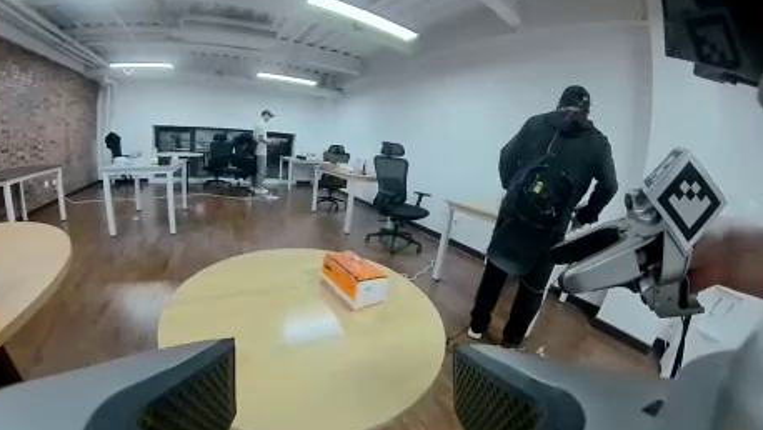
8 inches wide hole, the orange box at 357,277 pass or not yep
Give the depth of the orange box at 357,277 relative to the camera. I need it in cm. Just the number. 51.8
